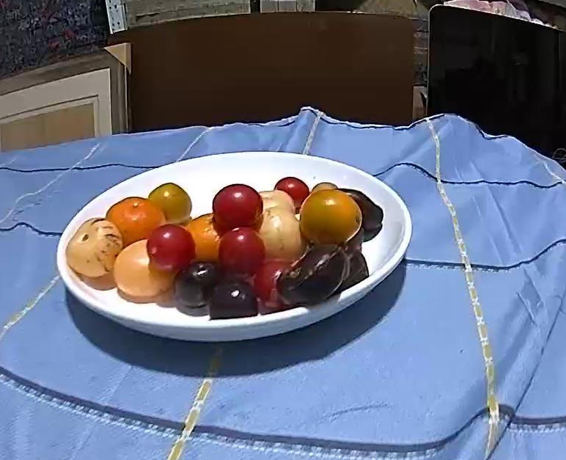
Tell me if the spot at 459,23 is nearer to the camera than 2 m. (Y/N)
Y
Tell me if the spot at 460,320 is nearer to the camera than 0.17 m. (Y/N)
N
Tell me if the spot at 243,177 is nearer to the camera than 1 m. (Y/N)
Y
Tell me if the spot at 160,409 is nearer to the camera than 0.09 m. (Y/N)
N
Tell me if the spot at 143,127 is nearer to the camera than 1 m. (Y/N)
N
